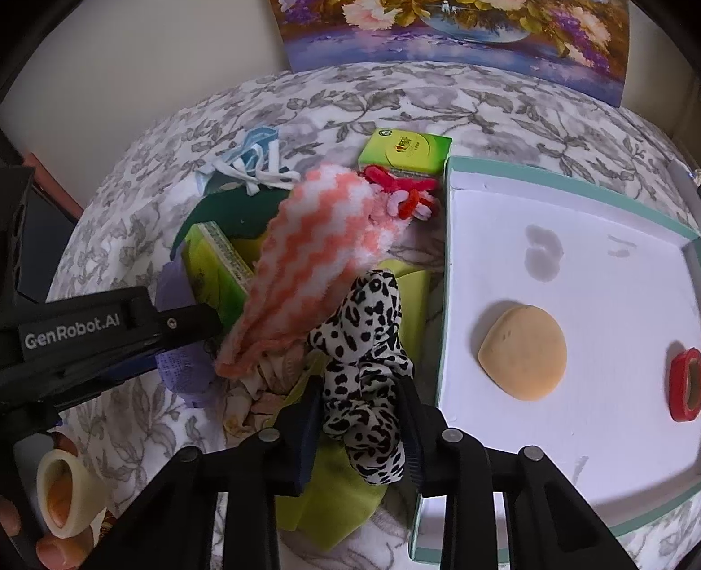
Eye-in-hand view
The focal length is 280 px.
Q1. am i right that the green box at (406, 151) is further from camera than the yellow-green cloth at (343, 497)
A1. yes

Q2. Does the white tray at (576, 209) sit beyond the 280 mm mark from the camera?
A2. no

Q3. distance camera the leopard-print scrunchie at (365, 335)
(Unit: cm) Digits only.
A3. 10.3

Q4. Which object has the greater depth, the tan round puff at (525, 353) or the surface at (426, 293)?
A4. surface at (426, 293)

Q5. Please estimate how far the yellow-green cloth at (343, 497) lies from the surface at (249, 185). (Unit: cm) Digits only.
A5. 19.0

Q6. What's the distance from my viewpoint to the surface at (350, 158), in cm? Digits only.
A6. 22.7

